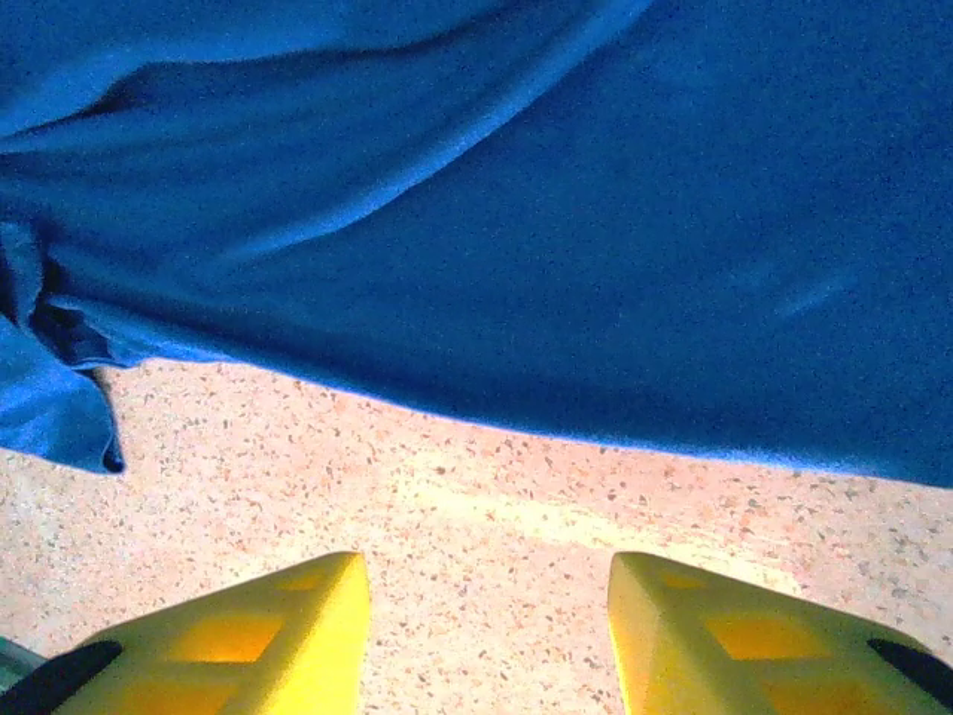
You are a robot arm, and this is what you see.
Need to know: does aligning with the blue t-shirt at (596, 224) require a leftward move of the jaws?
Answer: no
